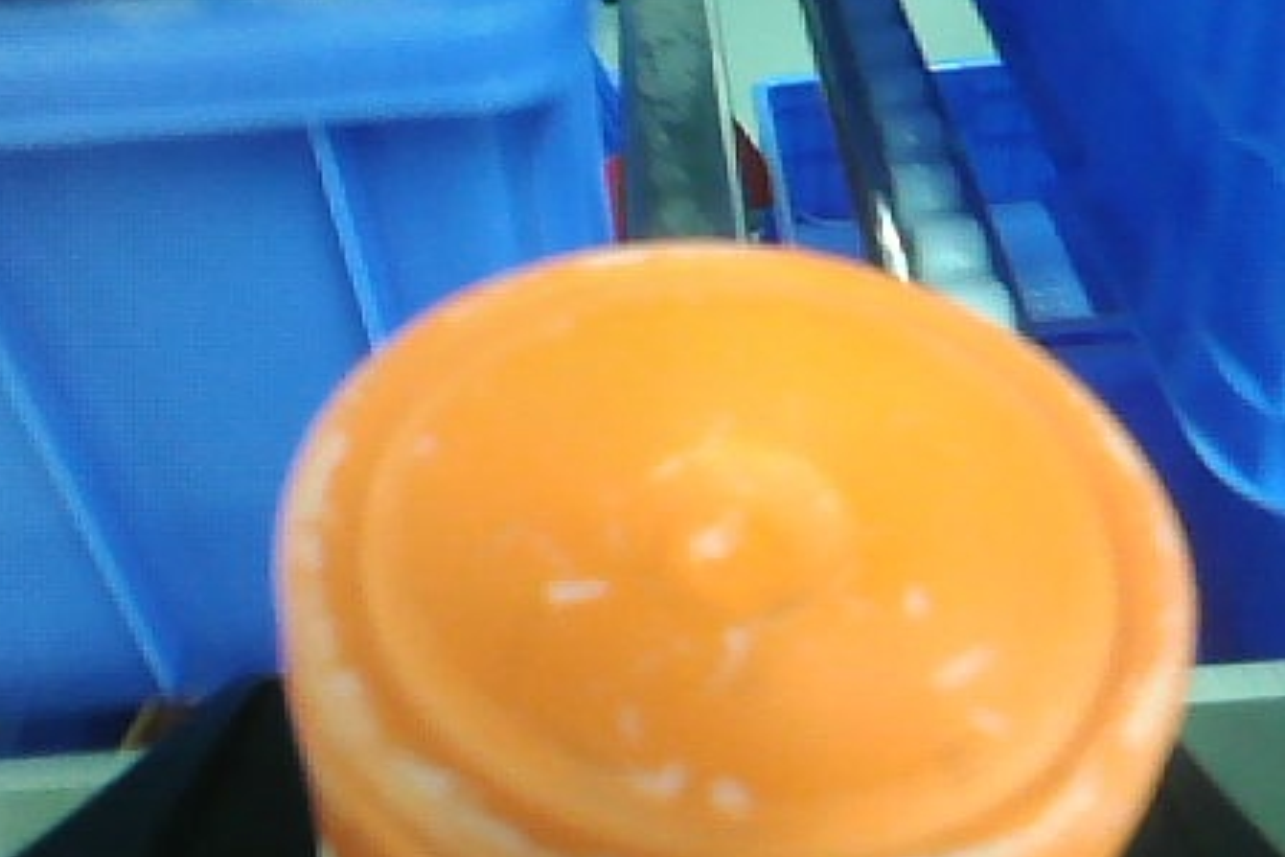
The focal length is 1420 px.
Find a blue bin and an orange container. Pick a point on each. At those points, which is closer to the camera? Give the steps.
Blue bin: pixel (136, 139), depth ≈ 22.3 cm
Orange container: pixel (737, 608), depth ≈ 7.4 cm
Depths: 7.4 < 22.3
Answer: orange container
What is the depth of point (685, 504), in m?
0.078
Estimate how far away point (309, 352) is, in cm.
25.4
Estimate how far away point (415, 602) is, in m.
0.074
